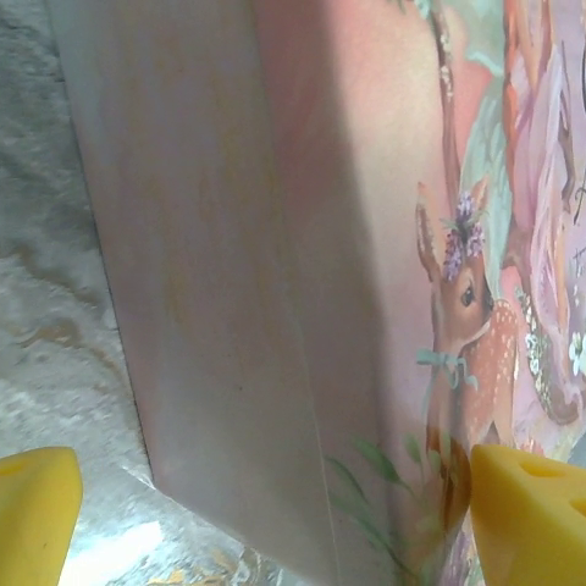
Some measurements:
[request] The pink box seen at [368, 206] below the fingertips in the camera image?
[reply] no
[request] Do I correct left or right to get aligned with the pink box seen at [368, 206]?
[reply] right
